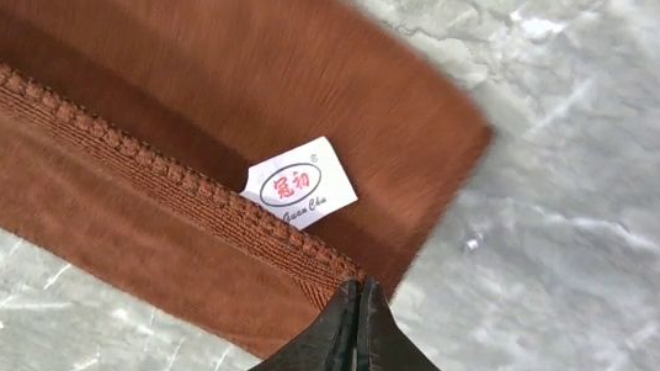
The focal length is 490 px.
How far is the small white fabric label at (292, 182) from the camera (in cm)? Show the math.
Physical size ≈ 2.7 cm
Endpoints: (279, 156), (312, 222)
Size in the image = sqrt((312 - 279)^2 + (222 - 156)^2) = 74 px
Depth = focal length * physical size / size in the image = 490 * 2.7 / 74 = 17.9 cm
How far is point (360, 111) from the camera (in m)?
0.176
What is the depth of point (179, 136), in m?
0.181
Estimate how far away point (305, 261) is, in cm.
16.0
